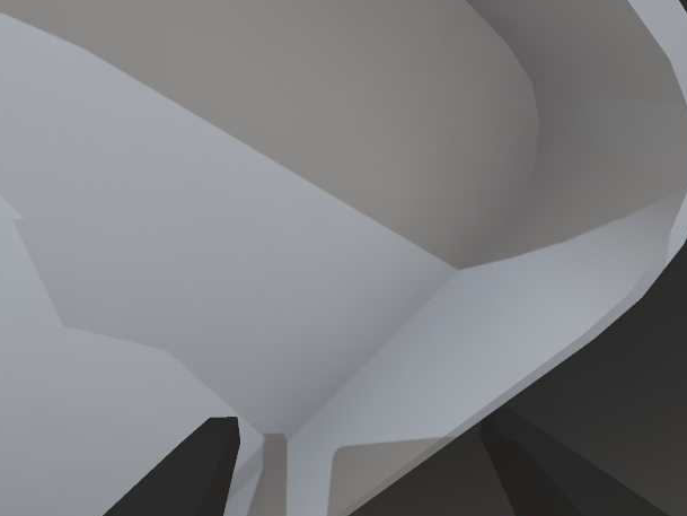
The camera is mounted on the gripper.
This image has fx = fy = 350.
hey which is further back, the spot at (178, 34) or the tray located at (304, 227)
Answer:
The tray located at (304, 227).
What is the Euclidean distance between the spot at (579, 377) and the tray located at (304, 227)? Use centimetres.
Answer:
About 14.8 centimetres.
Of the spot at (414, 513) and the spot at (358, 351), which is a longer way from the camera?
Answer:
The spot at (414, 513).
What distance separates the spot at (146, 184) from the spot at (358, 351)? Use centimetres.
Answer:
About 8.7 centimetres.
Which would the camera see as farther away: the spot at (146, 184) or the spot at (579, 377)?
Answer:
The spot at (579, 377).
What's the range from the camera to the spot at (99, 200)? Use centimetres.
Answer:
About 8.6 centimetres.
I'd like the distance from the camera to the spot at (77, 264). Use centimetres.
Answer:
About 9.5 centimetres.
